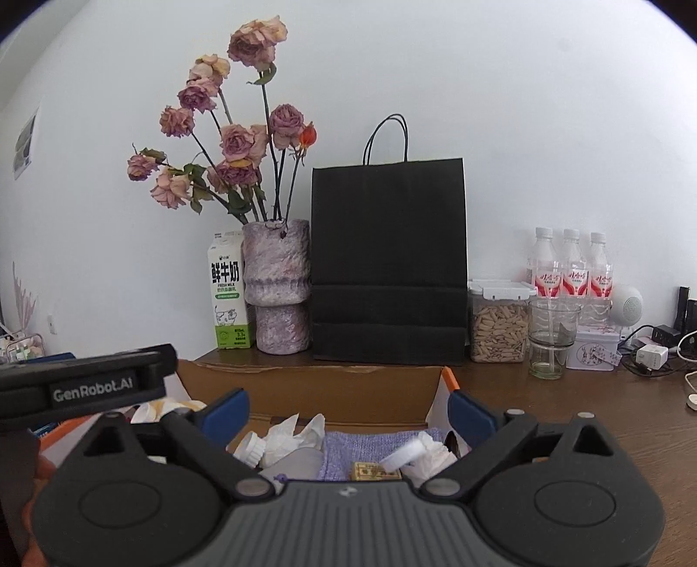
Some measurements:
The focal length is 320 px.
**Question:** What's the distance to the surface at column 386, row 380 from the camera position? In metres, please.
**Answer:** Around 0.327 metres.

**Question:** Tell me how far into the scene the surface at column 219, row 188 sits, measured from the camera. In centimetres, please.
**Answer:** Around 53.5 centimetres.

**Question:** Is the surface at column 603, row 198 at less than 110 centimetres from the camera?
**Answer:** Yes.

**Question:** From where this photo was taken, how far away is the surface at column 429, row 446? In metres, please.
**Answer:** Around 0.202 metres.

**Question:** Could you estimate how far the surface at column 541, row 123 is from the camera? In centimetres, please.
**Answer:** Around 46.4 centimetres.

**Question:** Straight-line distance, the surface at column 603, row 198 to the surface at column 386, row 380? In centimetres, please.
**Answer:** Around 56.8 centimetres.

